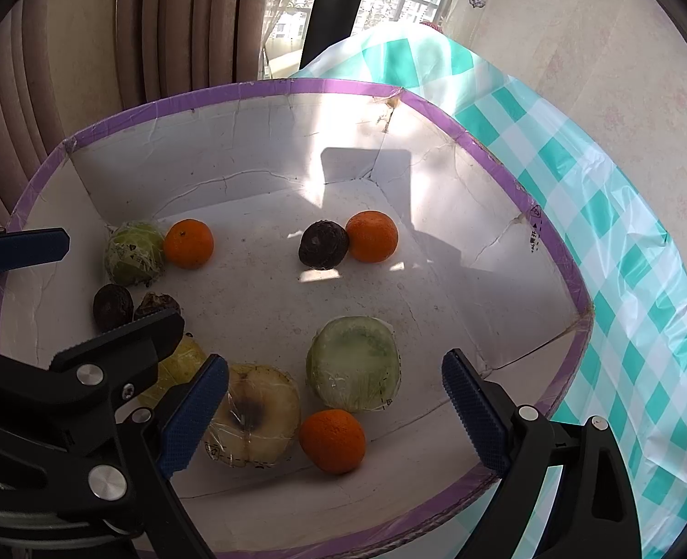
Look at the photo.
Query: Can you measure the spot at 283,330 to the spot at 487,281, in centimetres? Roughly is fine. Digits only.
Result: 16
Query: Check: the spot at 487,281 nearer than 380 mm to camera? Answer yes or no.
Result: yes
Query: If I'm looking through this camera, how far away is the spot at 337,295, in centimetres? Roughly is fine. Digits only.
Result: 22
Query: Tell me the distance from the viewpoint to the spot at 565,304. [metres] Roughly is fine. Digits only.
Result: 0.14
